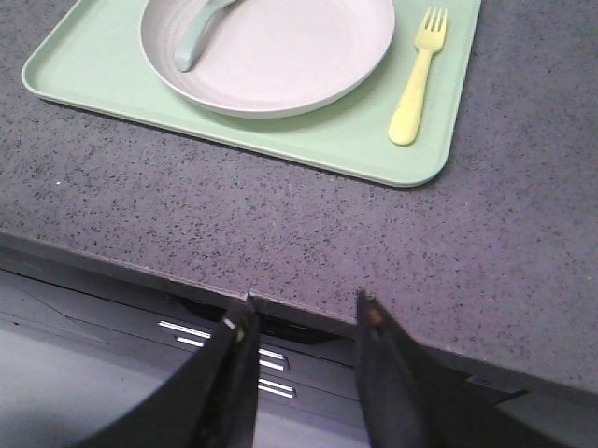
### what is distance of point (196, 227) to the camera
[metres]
0.344 metres

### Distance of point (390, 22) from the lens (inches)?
15.8 inches

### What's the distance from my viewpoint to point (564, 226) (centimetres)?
33.3 centimetres

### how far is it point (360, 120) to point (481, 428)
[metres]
0.340 metres

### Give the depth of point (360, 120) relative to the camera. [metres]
0.385 metres

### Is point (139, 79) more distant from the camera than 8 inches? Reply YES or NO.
YES

